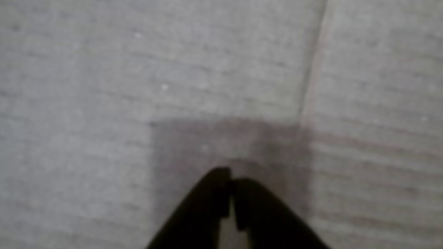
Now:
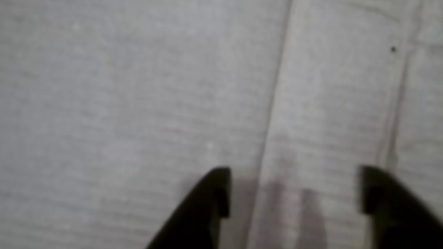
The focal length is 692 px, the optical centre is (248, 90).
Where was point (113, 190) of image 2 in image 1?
[59, 212]
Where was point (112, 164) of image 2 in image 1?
[56, 173]
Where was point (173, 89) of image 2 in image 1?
[151, 57]
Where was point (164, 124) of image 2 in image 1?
[138, 111]
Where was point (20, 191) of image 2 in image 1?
out of view
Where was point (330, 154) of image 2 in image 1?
[395, 159]
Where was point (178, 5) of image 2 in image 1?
out of view
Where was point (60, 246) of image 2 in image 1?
out of view
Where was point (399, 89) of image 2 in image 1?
out of view
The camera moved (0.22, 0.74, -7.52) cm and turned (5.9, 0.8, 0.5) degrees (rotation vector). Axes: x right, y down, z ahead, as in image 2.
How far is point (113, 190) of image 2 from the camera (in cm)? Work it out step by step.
In image 1: (59, 212)
Lens distortion: small
Corrected for the turn = (59, 212) rotated by (-5.9, -0.8, -0.5) degrees = (45, 290)
Disparity in y = 290 - 190 = 100 px
Pixels from centre = 290 - 90 = 200 px
Depth = (focal length × move down - pixels from centre × move ahead) / disparity = (692 × 0.74 - 200 × (-7.52)) / 100 = (512.08 - (-1504)) / 100 = 2016.08 / 100 = 20.2 cm
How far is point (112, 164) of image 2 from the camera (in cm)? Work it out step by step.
In image 1: (56, 173)
Lens distortion: small
Corrected for the turn = (56, 173) rotated by (-5.9, -0.8, -0.5) degrees = (43, 249)
Disparity in y = 249 - 164 = 85 px
Pixels from centre = 249 - 90 = 159 px
Depth = (focal length × move down - pixels from centre × move ahead) / disparity = (692 × 0.74 - 159 × (-7.52)) / 85 = (512.08 - (-1195.68)) / 85 = 1707.76 / 85 = 20.1 cm
